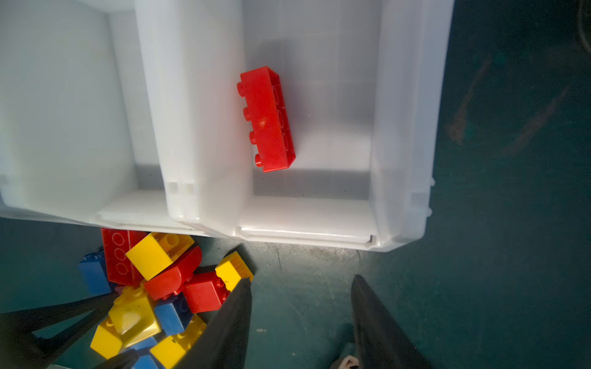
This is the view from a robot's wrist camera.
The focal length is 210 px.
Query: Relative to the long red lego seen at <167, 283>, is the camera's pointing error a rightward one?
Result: yes
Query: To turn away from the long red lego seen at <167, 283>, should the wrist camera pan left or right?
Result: right
